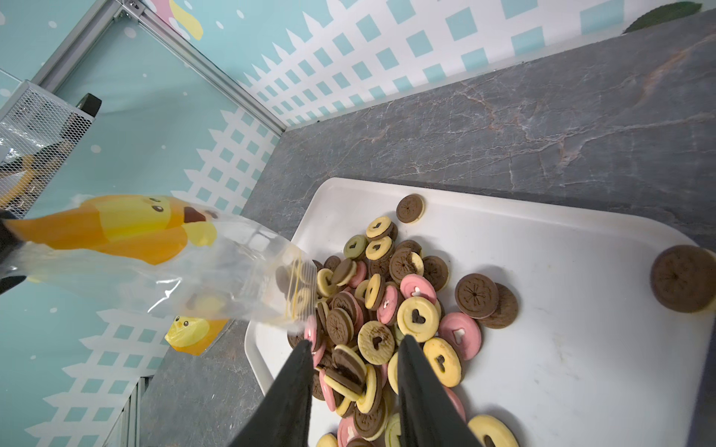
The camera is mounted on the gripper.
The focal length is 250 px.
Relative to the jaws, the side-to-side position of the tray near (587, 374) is 132mm right.
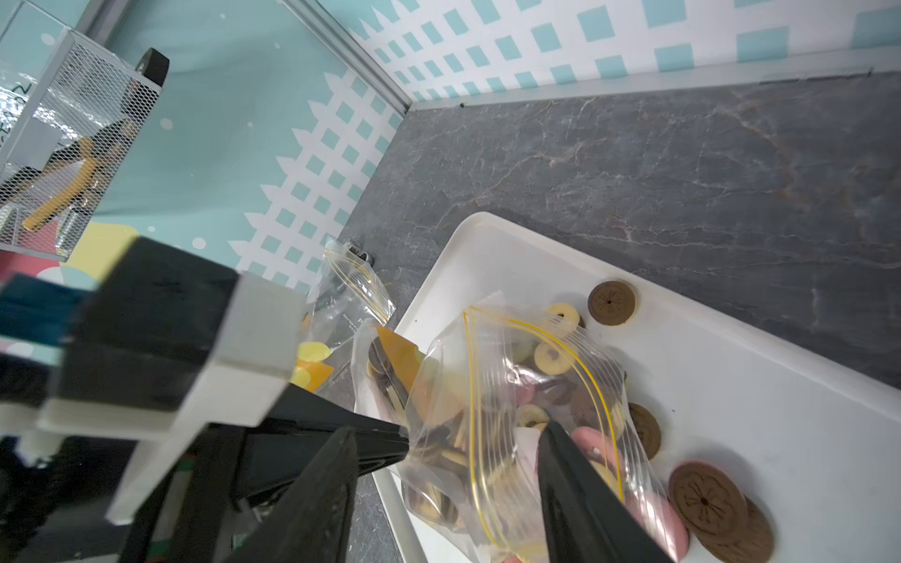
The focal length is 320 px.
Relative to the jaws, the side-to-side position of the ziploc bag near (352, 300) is 127mm left.
